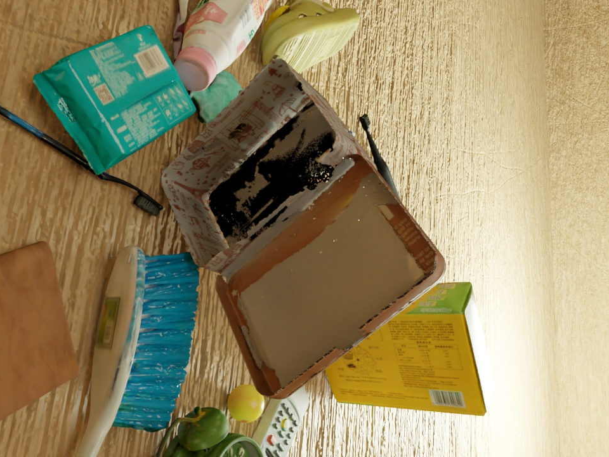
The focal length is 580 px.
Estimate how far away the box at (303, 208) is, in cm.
51.0
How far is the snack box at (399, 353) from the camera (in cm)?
76.4
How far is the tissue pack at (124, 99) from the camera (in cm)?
50.8
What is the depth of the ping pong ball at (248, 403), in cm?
62.9
